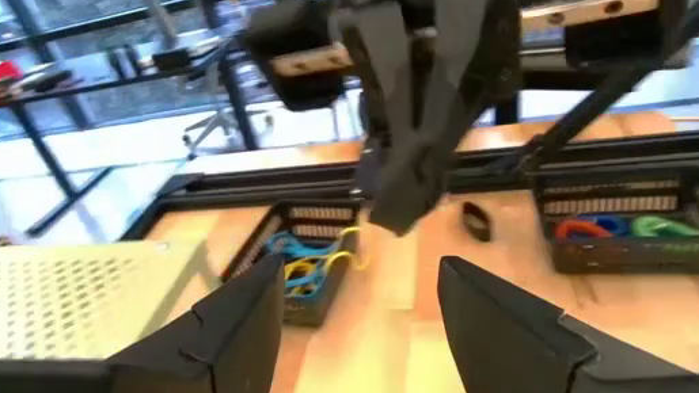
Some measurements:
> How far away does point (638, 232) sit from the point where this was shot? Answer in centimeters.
That's 43.1 cm.
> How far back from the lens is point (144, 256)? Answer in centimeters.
It's roughly 30.3 cm from the lens.
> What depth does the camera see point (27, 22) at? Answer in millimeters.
Looks like 3257 mm.
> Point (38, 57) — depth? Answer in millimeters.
Roughly 3400 mm.
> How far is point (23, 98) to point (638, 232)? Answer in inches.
Approximately 93.7 in.
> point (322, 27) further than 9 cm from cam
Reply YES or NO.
YES.
